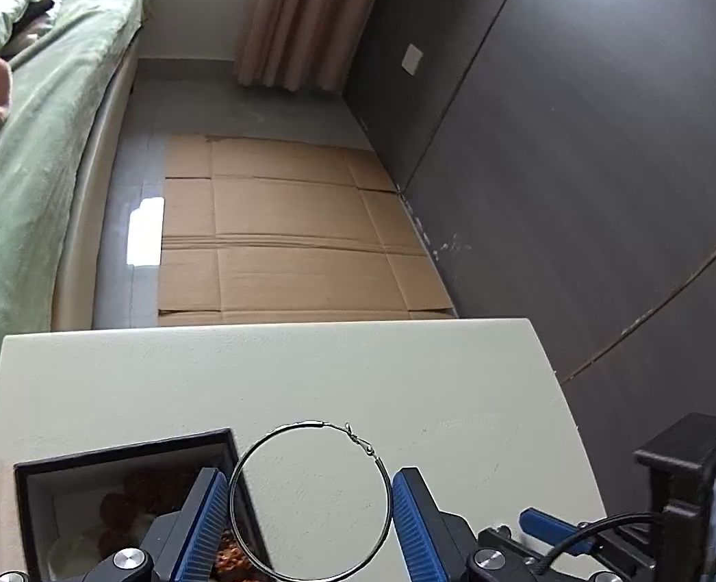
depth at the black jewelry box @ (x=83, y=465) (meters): 0.14
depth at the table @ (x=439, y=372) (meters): 0.31
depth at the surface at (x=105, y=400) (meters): 0.21
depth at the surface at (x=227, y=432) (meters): 0.17
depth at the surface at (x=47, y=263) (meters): 0.33
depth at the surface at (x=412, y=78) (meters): 1.18
